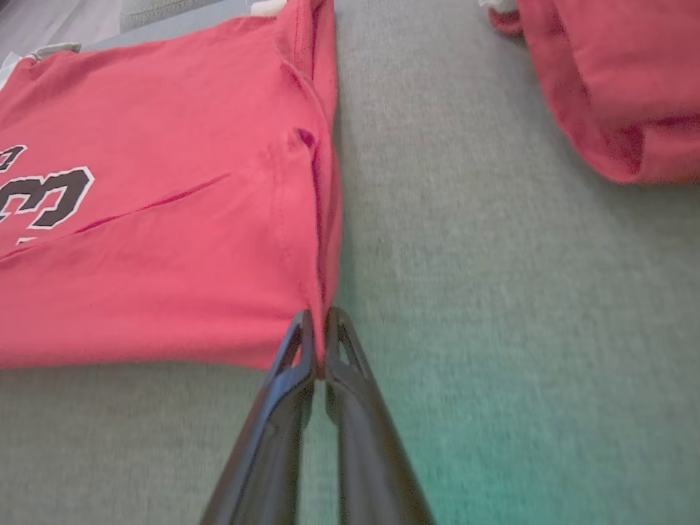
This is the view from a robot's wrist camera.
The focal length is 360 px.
Which is nearer to us in this shot, point 162,477 or point 475,95? Use a full sentence.
In this photo, of point 162,477 and point 475,95, the one closer to the camera is point 162,477.
How far is point 522,196 from where the picture was taken? Use a full sentence.
Relative to the camera, point 522,196 sits at a depth of 0.146 m.
Tell me how far into the scene point 198,270 sits, measured from the camera. Use a full sentence.
Relative to the camera, point 198,270 sits at a depth of 0.138 m.
